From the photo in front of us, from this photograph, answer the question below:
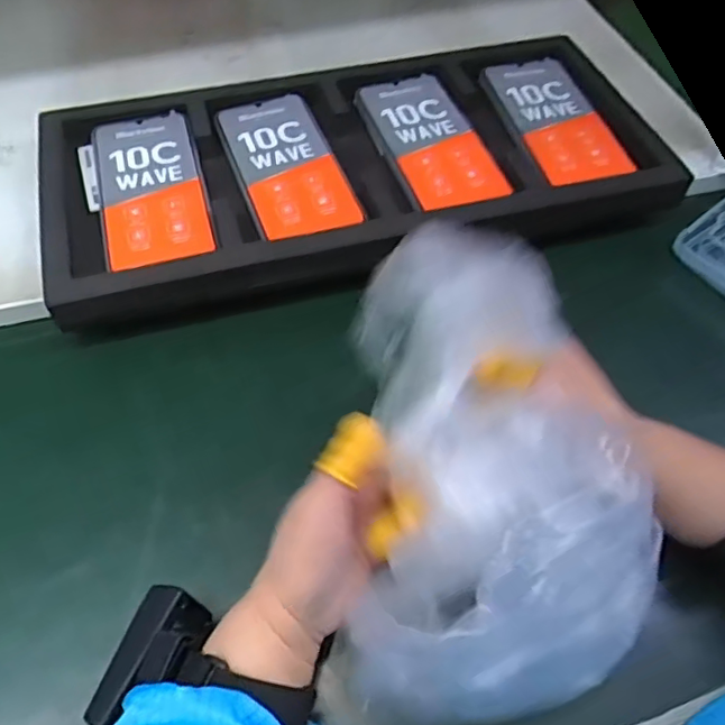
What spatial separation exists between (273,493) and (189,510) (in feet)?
0.180

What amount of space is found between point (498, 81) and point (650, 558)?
43.1cm

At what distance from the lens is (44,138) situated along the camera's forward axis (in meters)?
0.519

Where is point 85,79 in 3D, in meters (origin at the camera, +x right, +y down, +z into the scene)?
(-0.255, -0.261, 0.603)

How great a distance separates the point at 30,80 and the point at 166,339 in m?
0.326

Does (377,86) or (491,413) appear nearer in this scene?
(491,413)

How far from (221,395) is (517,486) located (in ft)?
0.705

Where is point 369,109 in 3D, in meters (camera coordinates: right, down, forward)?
(0.006, -0.216, 0.557)

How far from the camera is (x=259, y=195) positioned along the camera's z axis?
50.0 cm

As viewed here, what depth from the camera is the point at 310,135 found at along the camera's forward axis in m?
0.536

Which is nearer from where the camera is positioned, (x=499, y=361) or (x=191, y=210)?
(x=499, y=361)

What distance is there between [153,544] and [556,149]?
16.84 inches

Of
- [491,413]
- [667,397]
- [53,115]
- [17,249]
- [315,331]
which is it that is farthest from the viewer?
[667,397]

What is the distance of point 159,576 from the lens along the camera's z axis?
1.259ft

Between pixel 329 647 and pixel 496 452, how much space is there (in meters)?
0.143

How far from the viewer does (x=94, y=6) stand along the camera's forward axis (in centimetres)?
72.9

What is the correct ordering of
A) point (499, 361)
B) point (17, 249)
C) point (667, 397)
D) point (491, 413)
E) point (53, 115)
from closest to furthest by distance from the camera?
1. point (491, 413)
2. point (499, 361)
3. point (17, 249)
4. point (53, 115)
5. point (667, 397)

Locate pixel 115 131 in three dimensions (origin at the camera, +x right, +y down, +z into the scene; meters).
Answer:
(-0.202, -0.188, 0.534)

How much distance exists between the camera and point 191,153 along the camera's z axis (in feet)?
1.717

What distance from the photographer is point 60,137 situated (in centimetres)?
52.3

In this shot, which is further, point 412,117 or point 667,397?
point 667,397

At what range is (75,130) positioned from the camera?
537 mm

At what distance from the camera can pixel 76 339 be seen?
46.6cm
